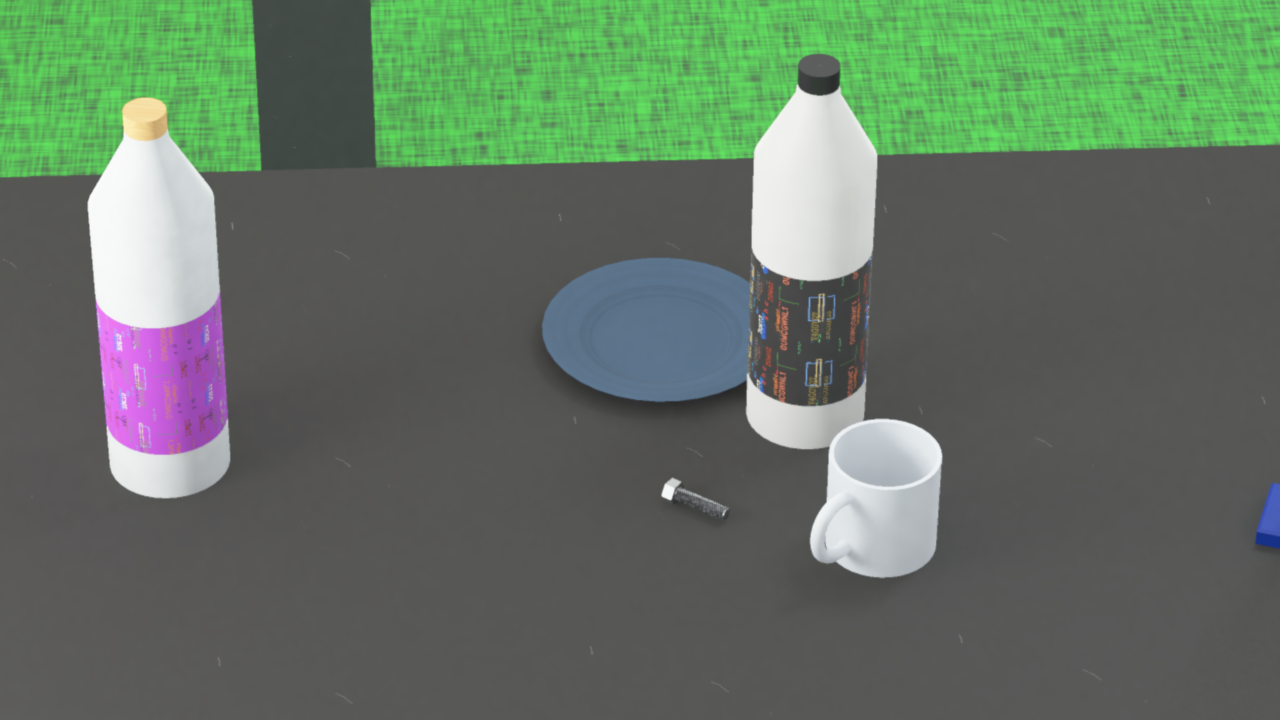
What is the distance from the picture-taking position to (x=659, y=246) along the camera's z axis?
339.1 centimetres

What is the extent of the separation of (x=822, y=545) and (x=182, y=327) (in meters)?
0.478

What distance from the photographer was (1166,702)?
2.973 meters

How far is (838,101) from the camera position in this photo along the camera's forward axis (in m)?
3.046

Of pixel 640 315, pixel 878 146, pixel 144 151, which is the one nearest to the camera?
pixel 144 151

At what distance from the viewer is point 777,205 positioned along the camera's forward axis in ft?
10.068

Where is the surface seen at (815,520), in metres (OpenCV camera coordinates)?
(0.123, 0.113, 3.032)

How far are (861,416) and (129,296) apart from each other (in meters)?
0.560

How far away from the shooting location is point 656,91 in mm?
5001

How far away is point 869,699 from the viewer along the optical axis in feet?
9.754

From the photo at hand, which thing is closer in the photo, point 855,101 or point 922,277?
point 922,277

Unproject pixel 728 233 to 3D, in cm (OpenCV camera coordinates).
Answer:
(7.0, -10.0, 340.6)

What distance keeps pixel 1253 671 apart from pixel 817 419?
385 mm

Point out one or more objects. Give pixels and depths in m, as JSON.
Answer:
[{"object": "mug", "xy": [880, 499], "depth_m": 3.033}, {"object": "bottle", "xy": [811, 265], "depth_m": 3.089}]

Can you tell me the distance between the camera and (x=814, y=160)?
9.993ft

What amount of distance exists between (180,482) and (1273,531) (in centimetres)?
79.0

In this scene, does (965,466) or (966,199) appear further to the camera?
(966,199)

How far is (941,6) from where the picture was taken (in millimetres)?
5150
